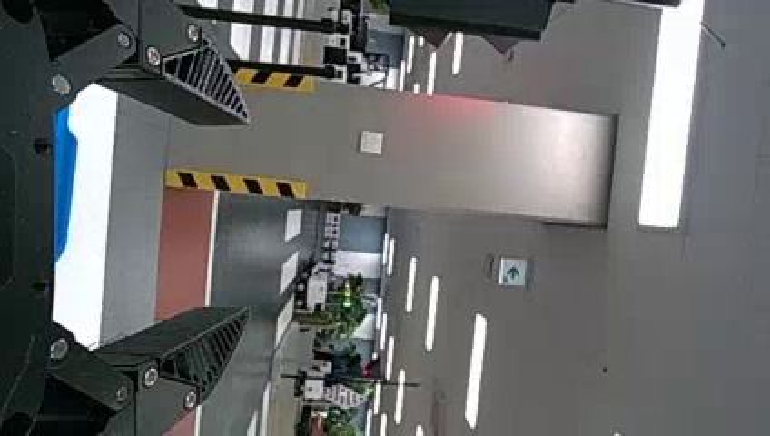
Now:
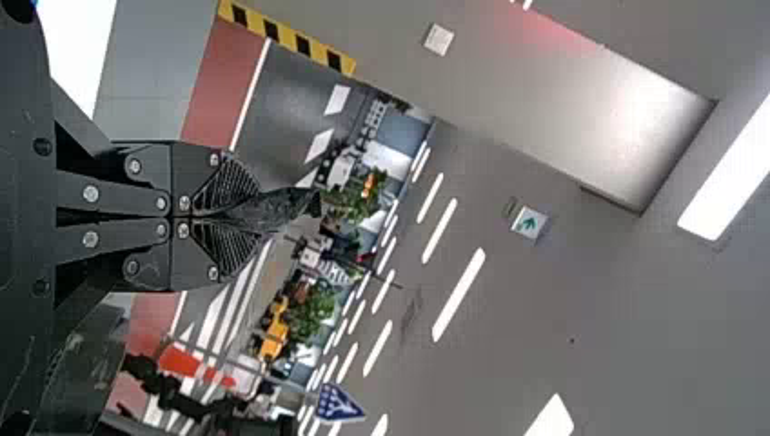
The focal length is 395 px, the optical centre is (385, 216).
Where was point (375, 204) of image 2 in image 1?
[360, 310]
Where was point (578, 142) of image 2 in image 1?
[523, 185]
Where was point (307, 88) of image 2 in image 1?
[264, 221]
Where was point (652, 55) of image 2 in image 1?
[549, 97]
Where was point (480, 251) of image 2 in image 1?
[479, 317]
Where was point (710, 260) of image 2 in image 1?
[683, 245]
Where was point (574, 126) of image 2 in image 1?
[514, 173]
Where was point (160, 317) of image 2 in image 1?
out of view
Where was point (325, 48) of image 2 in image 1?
[274, 181]
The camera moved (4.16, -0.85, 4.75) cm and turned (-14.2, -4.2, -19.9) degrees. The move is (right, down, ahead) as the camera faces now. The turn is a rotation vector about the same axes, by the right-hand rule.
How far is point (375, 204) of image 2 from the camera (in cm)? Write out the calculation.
Match in image 1: (360, 310)
Lens distortion: small
With the camera's turn undone = (360, 310) rotated by (14.2, 4.2, 19.9) degrees = (376, 203)
Parallax in x = 376 − 375 = 1 px, too small to triangulate
Depth ≈ 985.2 cm
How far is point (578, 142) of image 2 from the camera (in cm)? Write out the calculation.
Match in image 1: (523, 185)
Lens distortion: small
With the camera's turn undone = (523, 185) rotated by (14.2, 4.2, 19.9) degrees = (582, 141)
Parallax in x = 582 − 578 = 4 px, too small to triangulate
Depth ≈ 218.9 cm
